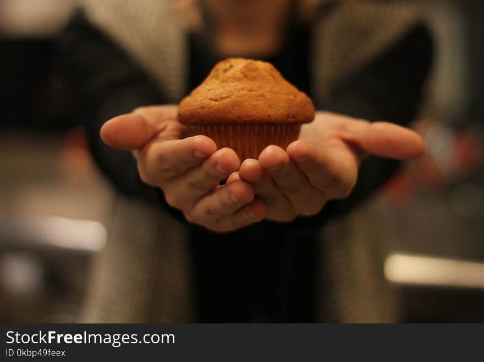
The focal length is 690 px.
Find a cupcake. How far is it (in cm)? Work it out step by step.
Location: (246, 107)
Opposite edges: (180, 103), (313, 112)
Size in the image = sqrt((313 - 180)^2 + (112 - 103)^2) = 133 px
Physical size ≈ 7.3 cm
Depth = focal length * physical size / size in the image = 690 * 7.3 / 133 = 37.9 cm
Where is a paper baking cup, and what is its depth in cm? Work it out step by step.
Location: (248, 136)
Opposite edges: (190, 130), (297, 138)
Size in the image = sqrt((297 - 190)^2 + (138 - 130)^2) = 107 px
Physical size ≈ 5.8 cm
Depth = focal length * physical size / size in the image = 690 * 5.8 / 107 = 37.4 cm
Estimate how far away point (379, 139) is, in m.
0.360
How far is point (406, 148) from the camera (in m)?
0.360
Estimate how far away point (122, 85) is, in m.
0.458
